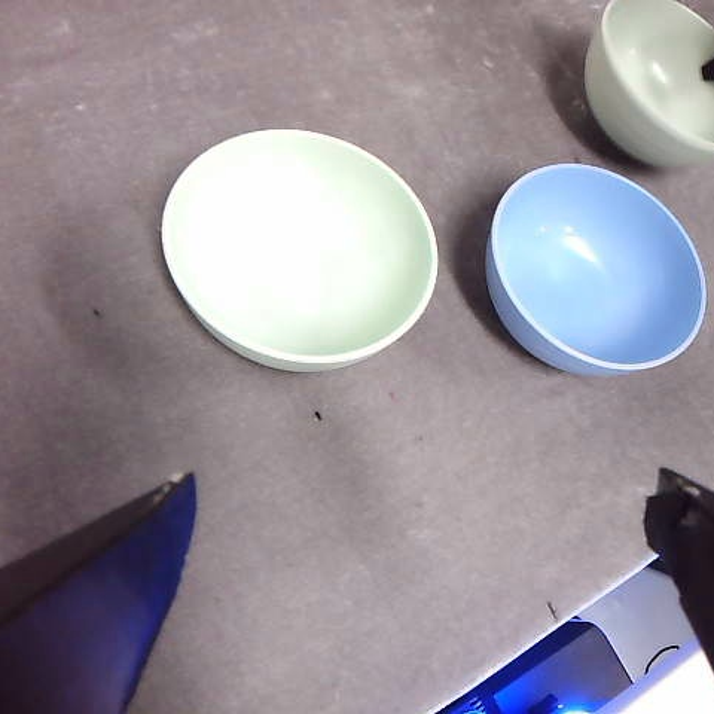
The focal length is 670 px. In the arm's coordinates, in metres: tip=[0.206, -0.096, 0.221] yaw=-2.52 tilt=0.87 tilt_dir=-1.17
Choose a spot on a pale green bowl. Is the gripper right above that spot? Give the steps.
Pale green bowl: pixel (301, 252)
Where the gripper would land: (315, 624)
Error right in the picture ≈ -0.024 m
Error up in the picture ≈ 0.198 m
Picture right, in the arm's axes = (cos(yaw), sin(yaw)) = (cos(-2.52), sin(-2.52)) = (-0.813, -0.582)
Picture up, in the arm's axes = (-sin(yaw), cos(yaw)) = (0.582, -0.813)
Move = error right · picture right + error up · picture up = -0.024 · (-0.813, -0.582) + 0.198 · (0.582, -0.813) = (0.135, -0.147) m
New position = tip + move = (0.206, -0.096) + (0.135, -0.147) = (0.341, -0.243) m
Distance to move = √(0.135² + (-0.147)²) = 0.200 m
Lined up (within 0.02 m)? 0.200 ≥ 0.02, so no
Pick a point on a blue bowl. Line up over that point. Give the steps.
Blue bowl: pixel (595, 271)
Where the gripper would land: (315, 624)
Error right in the picture ≈ 0.167 m
Error up in the picture ≈ 0.219 m
Picture right, in the arm's axes = (cos(yaw), sin(yaw)) = (cos(-2.52), sin(-2.52)) = (-0.813, -0.582)
Picture up, in the arm's axes = (-sin(yaw), cos(yaw)) = (0.582, -0.813)
Move = error right · picture right + error up · picture up = 0.167 · (-0.813, -0.582) + 0.219 · (0.582, -0.813) = (-0.008, -0.275) m
New position = tip + move = (0.206, -0.096) + (-0.008, -0.275) = (0.198, -0.371) m
Distance to move = √((-0.008)² + (-0.275)²) = 0.275 m
Already lined up (within 0.02 m)? 0.275 ≥ 0.02, so no
